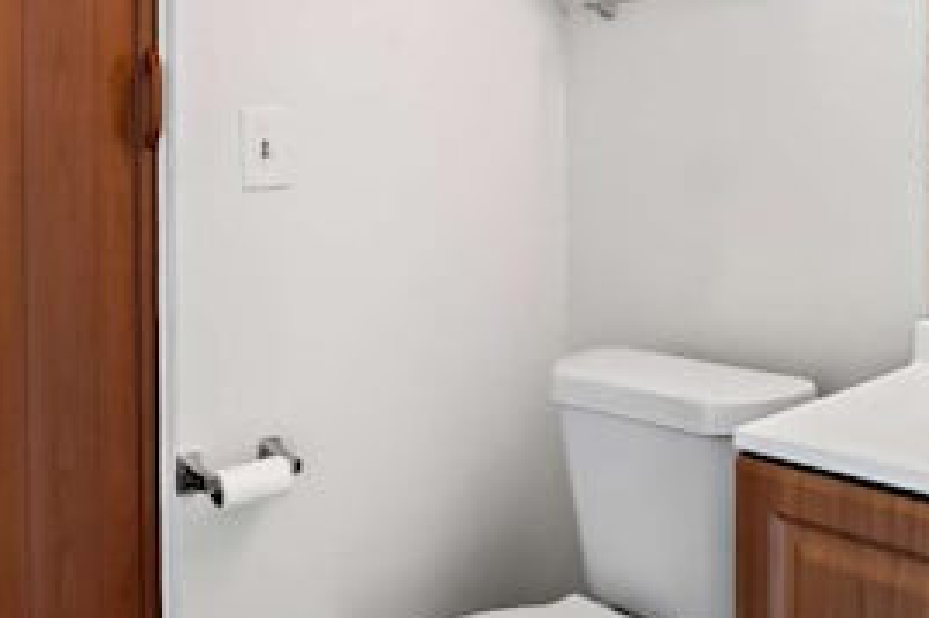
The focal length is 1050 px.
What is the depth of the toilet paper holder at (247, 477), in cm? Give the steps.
Opposite edges: (175, 487), (303, 462)
Actual size ≈ 19.2 cm
Apparent size = √((303 − 175)² + (487 − 462)²) = 130 px
Depth = focal length × actual size / apparent size = 1050 × 19.2 / 130 = 155.1 cm
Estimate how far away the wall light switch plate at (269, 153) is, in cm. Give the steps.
Opposite edges: (263, 107), (267, 190)
Actual size ≈ 13.0 cm
Apparent size = √((267 − 263)² + (190 − 107)²) = 83 px
Depth = focal length × actual size / apparent size = 1050 × 13.0 / 83 = 164.5 cm
